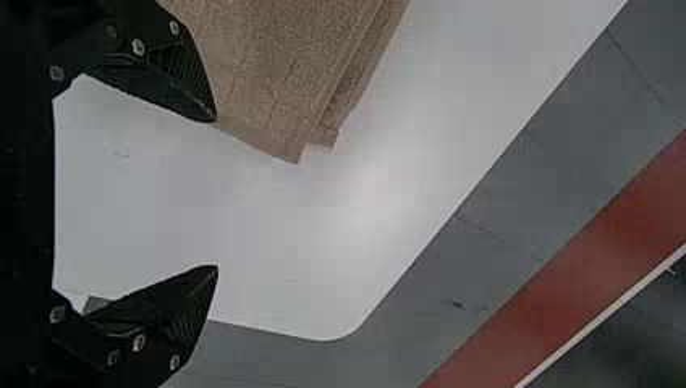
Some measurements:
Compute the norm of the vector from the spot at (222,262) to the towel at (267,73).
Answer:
That's roughly 16.7 cm.
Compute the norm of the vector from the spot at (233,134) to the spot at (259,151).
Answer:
That's roughly 2.0 cm.
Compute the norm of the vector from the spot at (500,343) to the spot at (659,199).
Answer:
That's roughly 115.8 cm.
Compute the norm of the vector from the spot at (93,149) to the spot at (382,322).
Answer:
That's roughly 166.2 cm.
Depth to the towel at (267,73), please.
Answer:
Its depth is about 22.7 cm.
